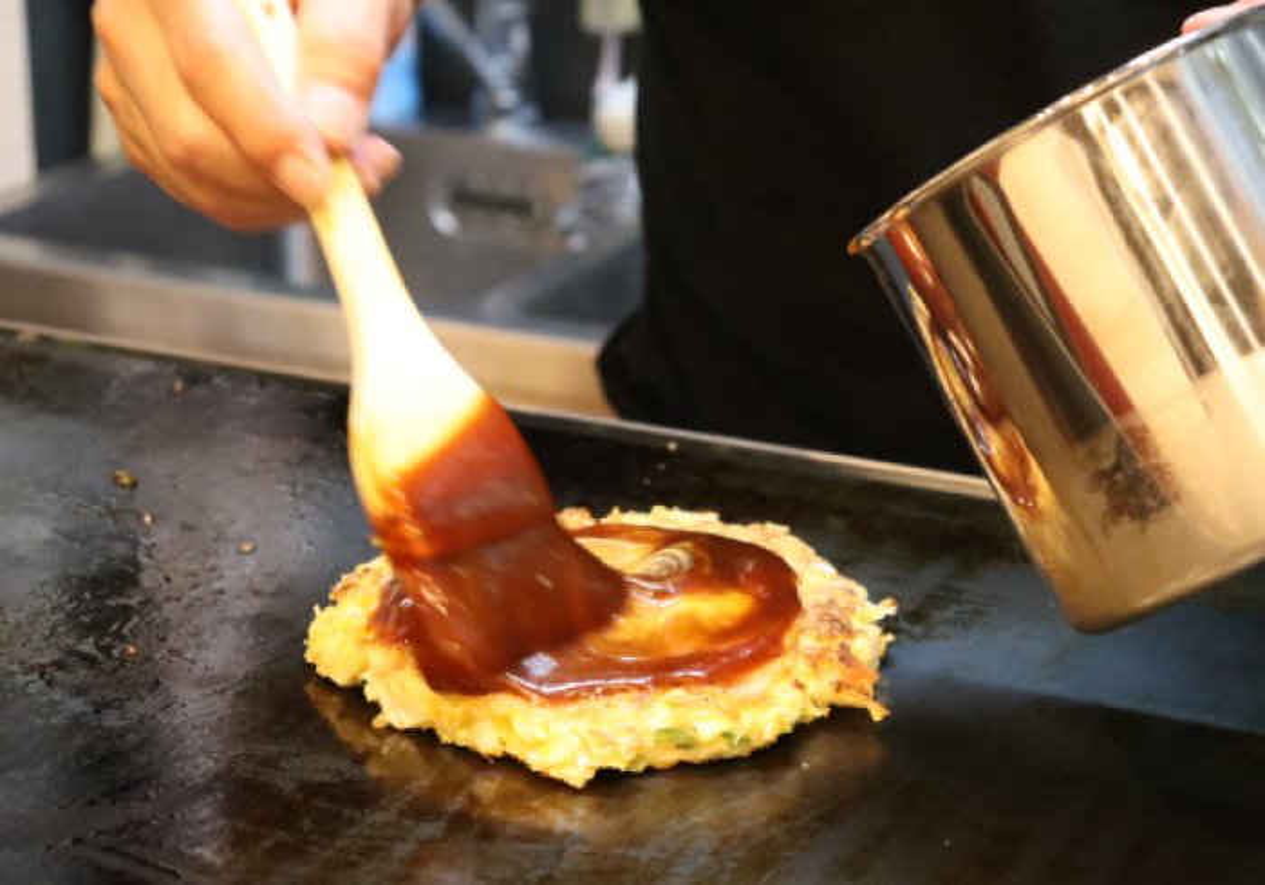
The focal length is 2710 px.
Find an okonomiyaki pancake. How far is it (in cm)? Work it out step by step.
Location: (633, 676)
Opposite edges: (318, 670), (882, 633)
Apparent size = sqrt((882 - 318)^2 + (670 - 633)^2) = 565 px
Real size: about 17.5 cm
Depth = focal length * real size / apparent size = 2710 * 17.5 / 565 = 83.9 cm
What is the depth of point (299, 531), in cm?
94.1
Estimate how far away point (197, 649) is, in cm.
86.0
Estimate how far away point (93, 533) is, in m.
0.932
